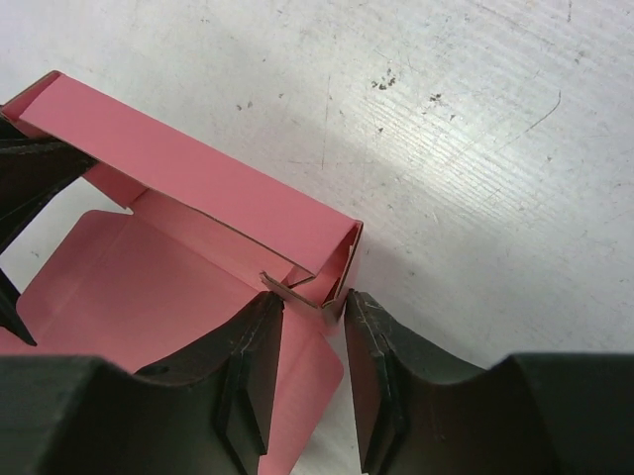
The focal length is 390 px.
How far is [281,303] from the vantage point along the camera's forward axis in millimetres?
148

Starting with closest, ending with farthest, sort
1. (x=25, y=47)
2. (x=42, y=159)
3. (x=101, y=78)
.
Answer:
(x=42, y=159), (x=101, y=78), (x=25, y=47)

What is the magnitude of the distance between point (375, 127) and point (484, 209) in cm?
6.4

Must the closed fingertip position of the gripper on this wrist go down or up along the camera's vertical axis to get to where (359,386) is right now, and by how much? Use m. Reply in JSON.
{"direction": "down", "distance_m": 0.021}

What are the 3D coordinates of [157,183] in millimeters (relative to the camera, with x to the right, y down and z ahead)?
(-48, -16, 119)

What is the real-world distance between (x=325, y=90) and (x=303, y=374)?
13.9cm

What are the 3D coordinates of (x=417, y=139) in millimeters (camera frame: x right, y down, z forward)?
(48, -46, 182)

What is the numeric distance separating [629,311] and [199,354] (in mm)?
165

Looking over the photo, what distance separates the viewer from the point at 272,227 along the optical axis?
0.112 meters

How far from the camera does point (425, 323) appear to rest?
182mm

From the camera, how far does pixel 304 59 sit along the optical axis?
8.00 inches

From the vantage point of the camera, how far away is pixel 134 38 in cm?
24.7

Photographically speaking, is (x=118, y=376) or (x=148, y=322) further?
(x=148, y=322)

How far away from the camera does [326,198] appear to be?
199 mm

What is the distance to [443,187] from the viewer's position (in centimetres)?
17.8

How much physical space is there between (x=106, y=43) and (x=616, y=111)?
11.36 inches

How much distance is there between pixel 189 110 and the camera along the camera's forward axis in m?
0.231

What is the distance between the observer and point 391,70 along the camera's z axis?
18.6cm

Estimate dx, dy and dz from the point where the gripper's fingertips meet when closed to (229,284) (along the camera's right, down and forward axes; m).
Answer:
(-0.039, 0.005, 0.043)

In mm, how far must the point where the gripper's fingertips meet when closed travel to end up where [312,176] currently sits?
72

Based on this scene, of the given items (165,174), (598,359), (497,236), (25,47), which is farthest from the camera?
(25,47)

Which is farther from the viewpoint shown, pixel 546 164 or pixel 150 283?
pixel 150 283

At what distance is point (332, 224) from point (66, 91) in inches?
4.23

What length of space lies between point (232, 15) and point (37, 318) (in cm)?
18.8

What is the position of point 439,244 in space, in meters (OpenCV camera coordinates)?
(0.057, 0.004, 0.179)

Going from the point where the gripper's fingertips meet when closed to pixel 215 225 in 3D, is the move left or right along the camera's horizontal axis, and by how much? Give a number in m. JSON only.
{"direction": "left", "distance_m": 0.047}

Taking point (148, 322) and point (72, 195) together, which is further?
point (72, 195)
